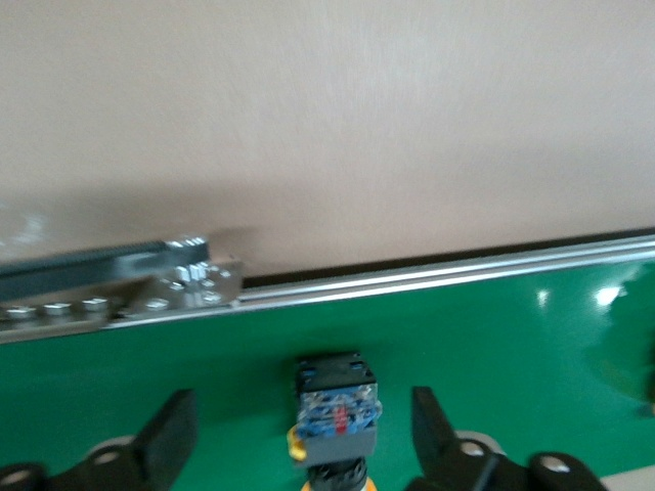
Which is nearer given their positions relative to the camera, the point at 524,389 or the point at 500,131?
the point at 524,389

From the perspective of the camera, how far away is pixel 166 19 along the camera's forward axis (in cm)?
20.3

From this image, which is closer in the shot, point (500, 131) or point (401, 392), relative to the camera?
point (401, 392)

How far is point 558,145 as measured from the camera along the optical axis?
266 mm

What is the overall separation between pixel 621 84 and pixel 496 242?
0.433 ft

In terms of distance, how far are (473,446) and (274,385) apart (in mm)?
110

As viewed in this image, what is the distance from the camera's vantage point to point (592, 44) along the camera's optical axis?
0.251 metres

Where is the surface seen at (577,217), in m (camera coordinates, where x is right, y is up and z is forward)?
(0.178, 0.024, 0.284)

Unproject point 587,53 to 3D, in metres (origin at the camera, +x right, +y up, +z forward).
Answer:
(0.165, 0.126, 0.252)

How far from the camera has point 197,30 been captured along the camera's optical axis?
0.207 m

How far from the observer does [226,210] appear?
0.234 meters

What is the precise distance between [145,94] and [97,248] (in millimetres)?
90

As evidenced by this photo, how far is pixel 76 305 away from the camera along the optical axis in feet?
0.582

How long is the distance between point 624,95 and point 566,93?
0.045 metres

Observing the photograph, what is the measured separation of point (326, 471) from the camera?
7.43 inches

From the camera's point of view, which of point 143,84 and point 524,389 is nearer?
point 143,84

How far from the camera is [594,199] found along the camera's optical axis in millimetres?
283
